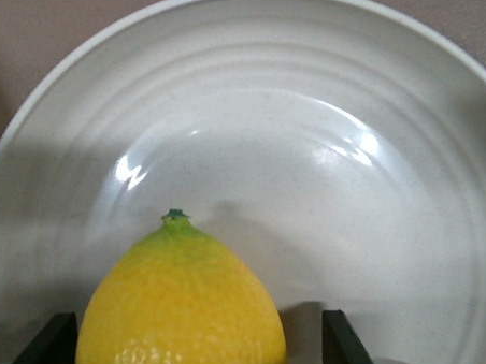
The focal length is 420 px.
fingertip-to-plate @ (319, 131) distance:
9 cm
the lemon observed depth:
10 cm
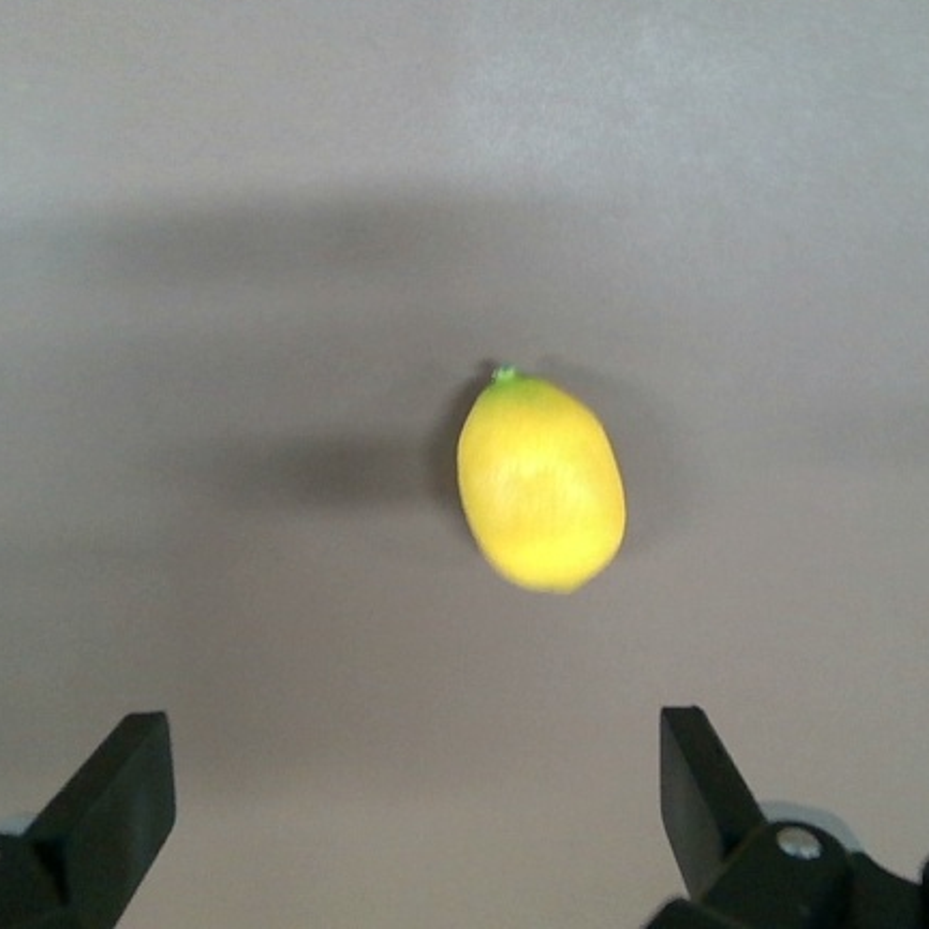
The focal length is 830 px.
fingertip-to-lemon distance:
14 cm
